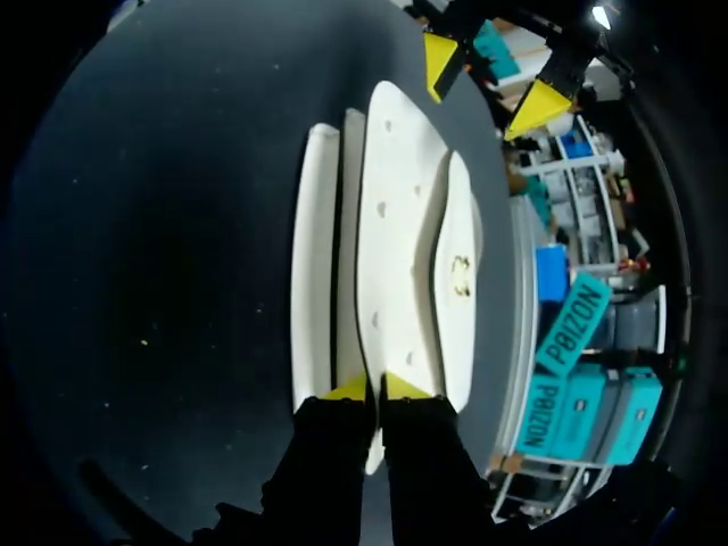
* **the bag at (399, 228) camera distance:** 11.5cm.
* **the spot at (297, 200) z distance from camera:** 13.1cm.
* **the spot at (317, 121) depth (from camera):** 14.0cm.
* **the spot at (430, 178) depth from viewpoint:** 13.8cm.
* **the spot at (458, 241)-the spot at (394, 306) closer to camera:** The spot at (394, 306).
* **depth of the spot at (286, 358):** 12.6cm.
